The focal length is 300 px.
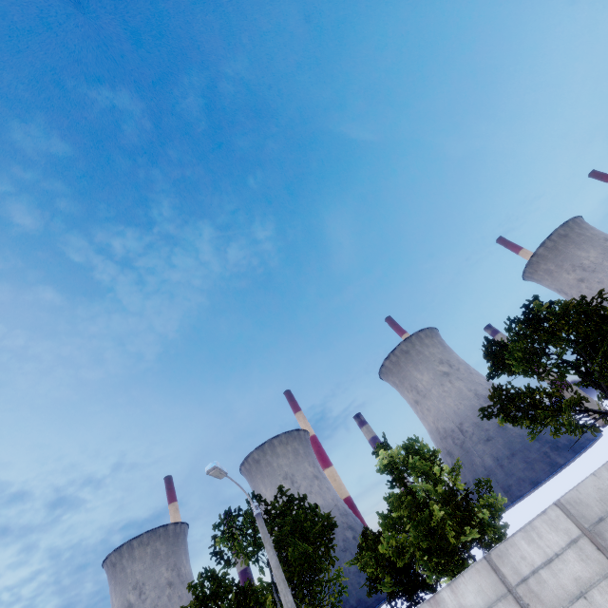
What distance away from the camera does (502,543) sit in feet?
32.6

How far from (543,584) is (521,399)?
7182 millimetres

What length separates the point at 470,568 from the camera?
32.4 ft

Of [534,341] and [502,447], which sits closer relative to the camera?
[534,341]

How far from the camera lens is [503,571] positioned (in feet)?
31.5

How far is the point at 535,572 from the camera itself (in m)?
9.34

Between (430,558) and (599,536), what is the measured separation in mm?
5104

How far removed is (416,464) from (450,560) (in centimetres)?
344

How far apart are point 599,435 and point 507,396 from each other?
78.1m

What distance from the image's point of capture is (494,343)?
650 inches

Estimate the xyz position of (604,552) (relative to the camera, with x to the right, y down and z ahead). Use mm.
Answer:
(8940, 7387, 9039)

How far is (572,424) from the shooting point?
43.5 ft

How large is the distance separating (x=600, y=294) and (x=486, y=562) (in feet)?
39.7

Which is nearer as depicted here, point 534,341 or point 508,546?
point 508,546

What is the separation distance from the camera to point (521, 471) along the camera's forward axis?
63031mm

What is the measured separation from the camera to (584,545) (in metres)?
9.27

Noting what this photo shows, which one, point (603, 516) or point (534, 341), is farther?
point (534, 341)

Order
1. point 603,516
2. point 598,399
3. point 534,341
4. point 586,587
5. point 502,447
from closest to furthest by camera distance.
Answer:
1. point 586,587
2. point 603,516
3. point 534,341
4. point 598,399
5. point 502,447

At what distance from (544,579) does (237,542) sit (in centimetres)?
1205

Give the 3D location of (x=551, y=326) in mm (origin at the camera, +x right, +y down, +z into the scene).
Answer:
(11391, 1028, 13992)

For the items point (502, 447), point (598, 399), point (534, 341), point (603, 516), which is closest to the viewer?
point (603, 516)

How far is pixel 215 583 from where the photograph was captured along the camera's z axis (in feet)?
39.4

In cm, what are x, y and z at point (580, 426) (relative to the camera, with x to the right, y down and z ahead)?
(1281, 565, 1406)
